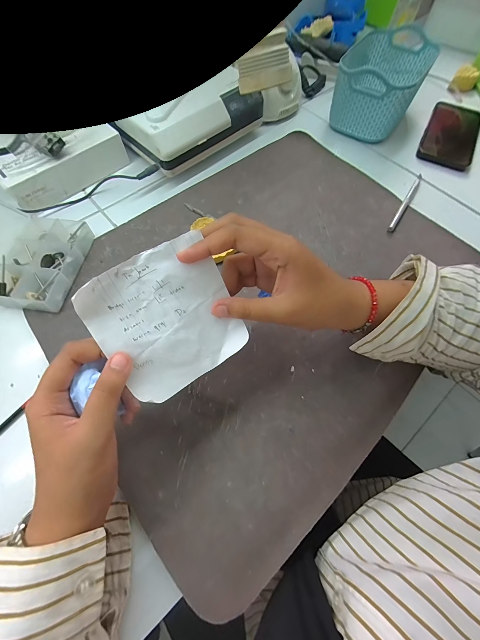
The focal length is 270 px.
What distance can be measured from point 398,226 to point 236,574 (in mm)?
416

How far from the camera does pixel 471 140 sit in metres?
0.47

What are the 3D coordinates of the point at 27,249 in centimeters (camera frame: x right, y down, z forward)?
(-25.1, -8.4, 31.3)

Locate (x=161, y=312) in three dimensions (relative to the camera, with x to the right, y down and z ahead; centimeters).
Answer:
(-5.9, -0.5, 20.0)

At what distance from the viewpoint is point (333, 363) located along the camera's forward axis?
0.28 m

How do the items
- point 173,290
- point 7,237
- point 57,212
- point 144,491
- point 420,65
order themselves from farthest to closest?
point 420,65
point 57,212
point 7,237
point 144,491
point 173,290

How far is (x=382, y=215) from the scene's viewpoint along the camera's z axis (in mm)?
364

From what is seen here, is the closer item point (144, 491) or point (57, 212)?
point (144, 491)

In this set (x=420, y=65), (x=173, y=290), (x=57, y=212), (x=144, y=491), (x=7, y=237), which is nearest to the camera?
(x=173, y=290)

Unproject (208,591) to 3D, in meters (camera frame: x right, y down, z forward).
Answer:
(-0.024, 0.206, 0.201)

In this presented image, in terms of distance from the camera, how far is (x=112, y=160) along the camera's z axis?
0.39m

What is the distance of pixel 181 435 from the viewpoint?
0.817 ft

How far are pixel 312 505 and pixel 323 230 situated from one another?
1.026 feet

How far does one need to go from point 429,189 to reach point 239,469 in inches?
18.53

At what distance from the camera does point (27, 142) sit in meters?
0.34

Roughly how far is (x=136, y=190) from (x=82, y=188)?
7.6 cm

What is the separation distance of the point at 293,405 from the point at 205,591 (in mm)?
157

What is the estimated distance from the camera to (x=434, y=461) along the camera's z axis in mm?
1007

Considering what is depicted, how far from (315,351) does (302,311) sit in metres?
0.10

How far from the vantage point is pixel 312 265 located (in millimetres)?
193

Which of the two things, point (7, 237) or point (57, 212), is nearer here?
point (7, 237)

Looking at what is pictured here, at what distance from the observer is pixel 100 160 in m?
0.38

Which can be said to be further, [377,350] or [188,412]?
[188,412]
